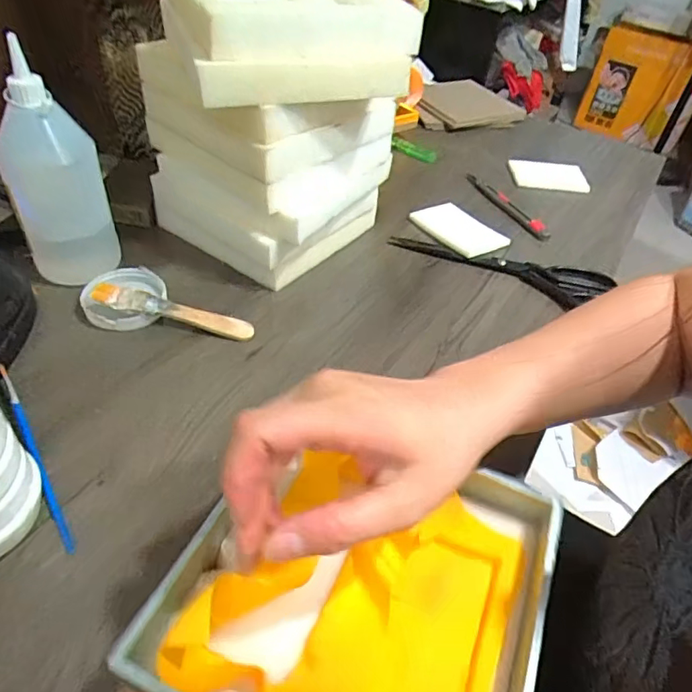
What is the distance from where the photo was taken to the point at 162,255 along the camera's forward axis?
54.8 cm

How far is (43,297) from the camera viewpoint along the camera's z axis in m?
0.490

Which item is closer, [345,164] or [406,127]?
[345,164]

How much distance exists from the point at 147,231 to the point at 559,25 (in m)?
1.707

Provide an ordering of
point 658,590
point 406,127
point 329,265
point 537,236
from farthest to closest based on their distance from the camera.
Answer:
point 406,127 → point 537,236 → point 329,265 → point 658,590

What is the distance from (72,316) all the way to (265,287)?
17.7cm

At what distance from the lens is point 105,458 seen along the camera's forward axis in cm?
37.8

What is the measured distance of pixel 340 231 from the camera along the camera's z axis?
0.583 meters

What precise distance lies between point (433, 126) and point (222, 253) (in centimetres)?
47.3

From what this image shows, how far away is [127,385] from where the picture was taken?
429 millimetres

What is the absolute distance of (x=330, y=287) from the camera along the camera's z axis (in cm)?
53.6

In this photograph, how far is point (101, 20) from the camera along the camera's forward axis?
0.546m

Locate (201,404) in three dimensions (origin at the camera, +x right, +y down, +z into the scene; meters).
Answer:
(-0.116, 0.047, 0.427)

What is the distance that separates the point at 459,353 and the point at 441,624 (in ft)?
0.834

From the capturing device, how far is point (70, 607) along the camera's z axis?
1.005 ft

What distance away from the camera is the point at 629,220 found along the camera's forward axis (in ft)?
2.255

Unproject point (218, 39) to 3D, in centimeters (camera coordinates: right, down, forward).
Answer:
(-9.0, -21.5, 37.3)

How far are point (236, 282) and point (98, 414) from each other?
19.2cm

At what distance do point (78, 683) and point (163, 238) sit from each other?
41.3 centimetres

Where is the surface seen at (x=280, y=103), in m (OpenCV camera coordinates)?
(-0.051, -0.189, 0.414)

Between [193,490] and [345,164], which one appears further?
[345,164]

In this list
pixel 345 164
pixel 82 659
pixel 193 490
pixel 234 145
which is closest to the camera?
pixel 82 659

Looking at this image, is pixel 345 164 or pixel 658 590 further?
pixel 345 164
